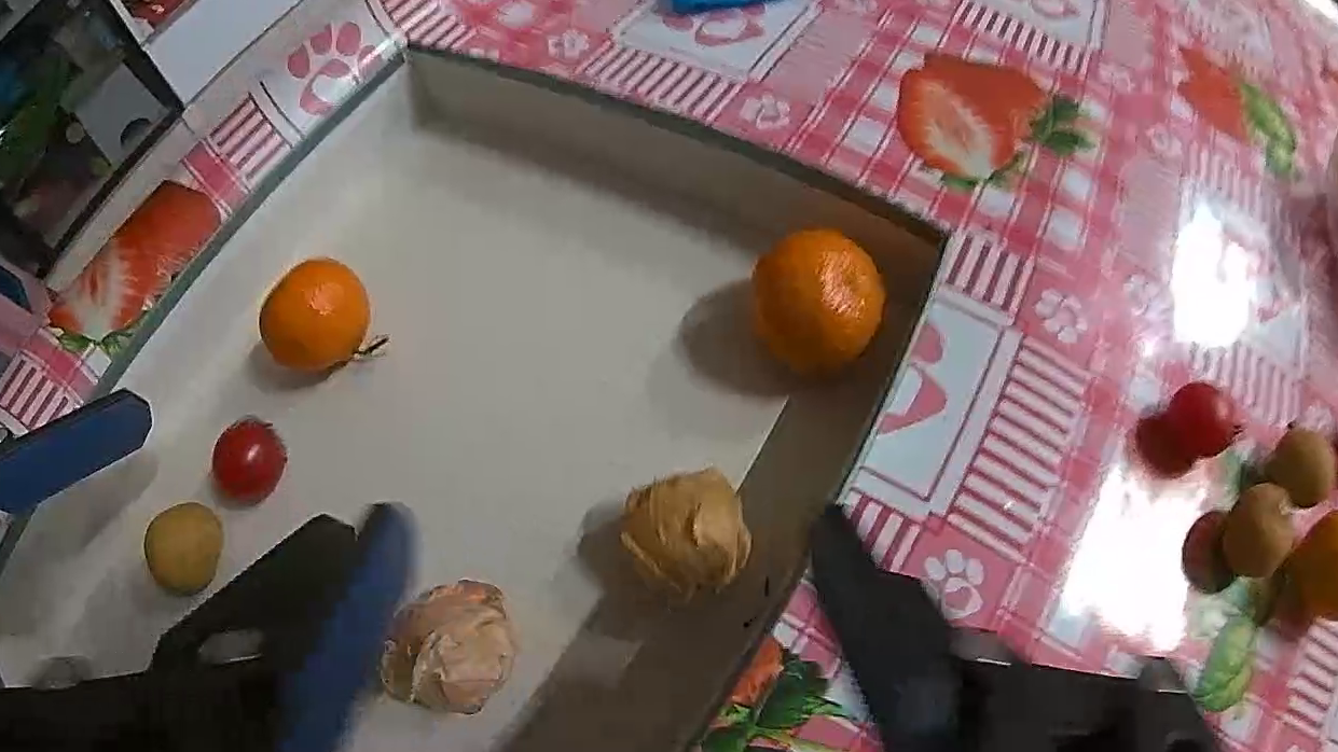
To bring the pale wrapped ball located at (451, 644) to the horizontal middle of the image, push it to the right.
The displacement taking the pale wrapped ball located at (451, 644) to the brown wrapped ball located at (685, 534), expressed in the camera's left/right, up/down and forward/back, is 5.0 cm right, 2.3 cm up and 1.1 cm forward.
